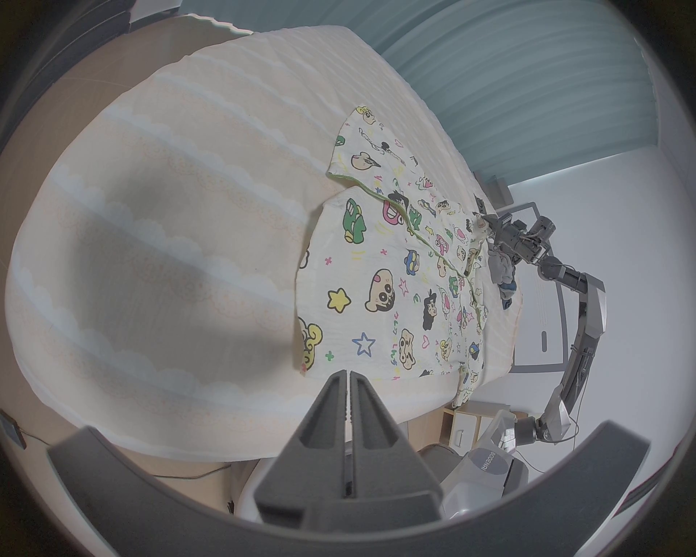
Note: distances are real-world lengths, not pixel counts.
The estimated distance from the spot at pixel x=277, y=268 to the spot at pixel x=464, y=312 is 41 cm.
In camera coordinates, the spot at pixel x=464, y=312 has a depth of 38 cm.
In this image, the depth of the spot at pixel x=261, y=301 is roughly 13 cm.
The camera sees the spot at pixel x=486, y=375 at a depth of 55 cm.
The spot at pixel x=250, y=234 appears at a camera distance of 13 cm.
